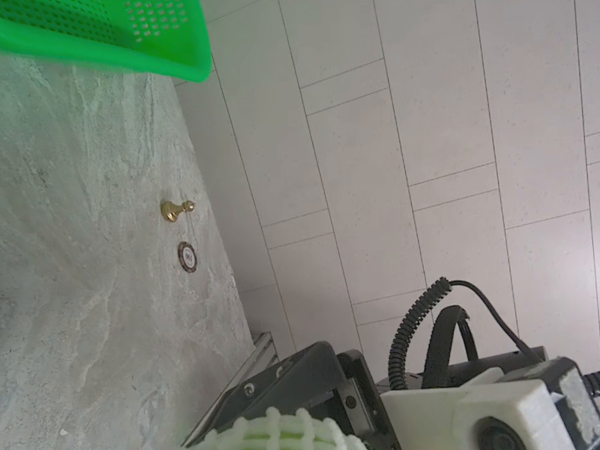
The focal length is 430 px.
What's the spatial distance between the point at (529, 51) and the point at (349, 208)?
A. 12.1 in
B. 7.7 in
A
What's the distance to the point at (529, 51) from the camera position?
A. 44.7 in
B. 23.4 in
B
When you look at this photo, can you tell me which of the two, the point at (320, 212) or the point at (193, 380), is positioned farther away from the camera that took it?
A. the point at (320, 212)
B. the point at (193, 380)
A
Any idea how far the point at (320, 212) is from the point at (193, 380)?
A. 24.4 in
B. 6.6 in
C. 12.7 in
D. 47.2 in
C
